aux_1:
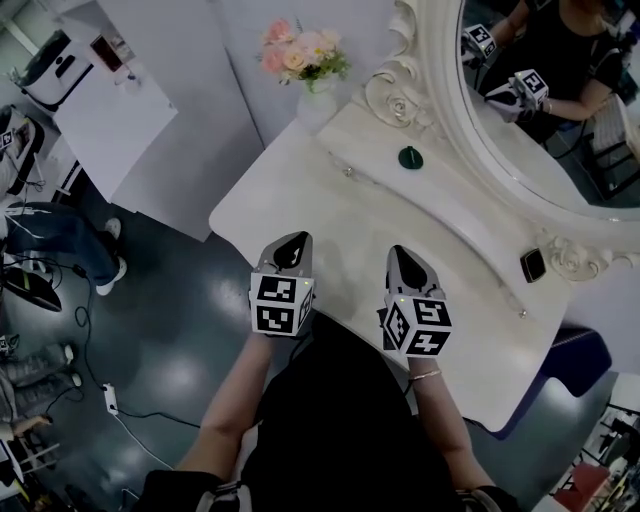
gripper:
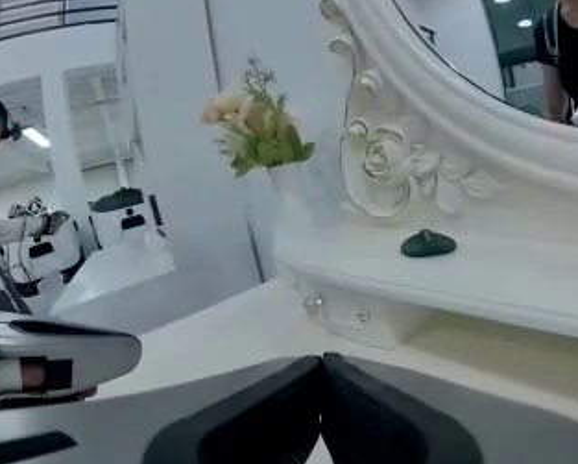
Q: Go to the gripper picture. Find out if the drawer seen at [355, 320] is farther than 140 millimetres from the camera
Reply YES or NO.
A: YES
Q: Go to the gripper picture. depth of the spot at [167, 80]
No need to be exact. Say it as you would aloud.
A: six hundred ninety-six millimetres
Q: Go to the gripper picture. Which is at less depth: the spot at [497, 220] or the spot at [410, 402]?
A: the spot at [410, 402]
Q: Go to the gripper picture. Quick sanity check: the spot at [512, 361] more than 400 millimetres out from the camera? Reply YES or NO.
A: NO
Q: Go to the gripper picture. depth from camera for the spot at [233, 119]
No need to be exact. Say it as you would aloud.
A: three hundred fifty-seven millimetres
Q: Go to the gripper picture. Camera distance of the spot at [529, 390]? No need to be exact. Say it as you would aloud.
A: one hundred fifty-five millimetres
